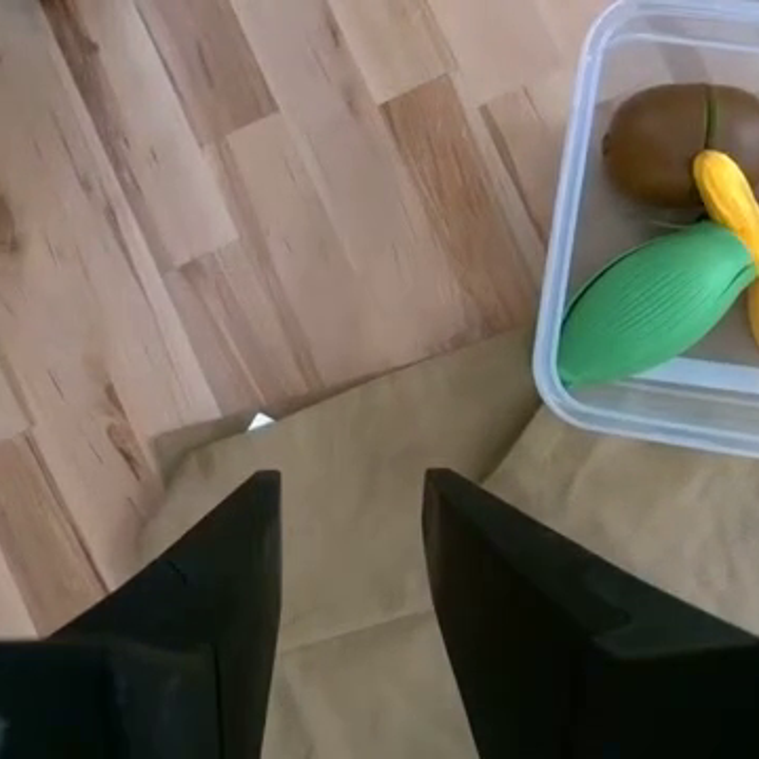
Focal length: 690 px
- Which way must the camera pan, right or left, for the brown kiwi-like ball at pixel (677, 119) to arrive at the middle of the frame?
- Right
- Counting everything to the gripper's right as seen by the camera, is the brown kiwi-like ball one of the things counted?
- Yes
